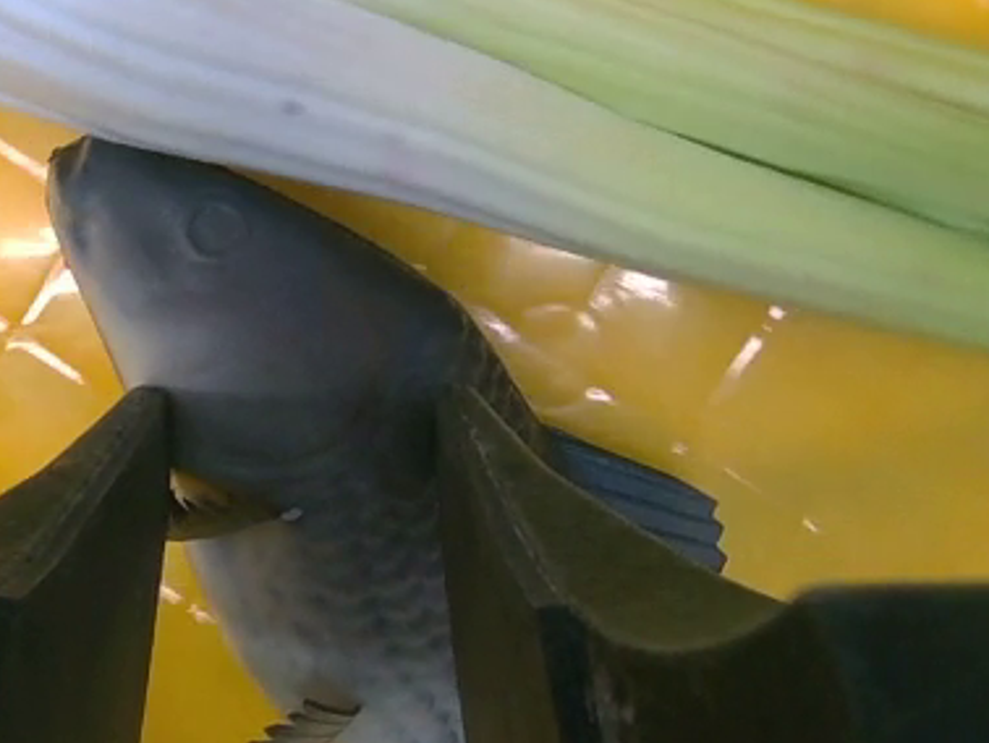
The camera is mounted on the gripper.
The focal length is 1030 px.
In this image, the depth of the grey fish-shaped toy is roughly 14.0 centimeters.
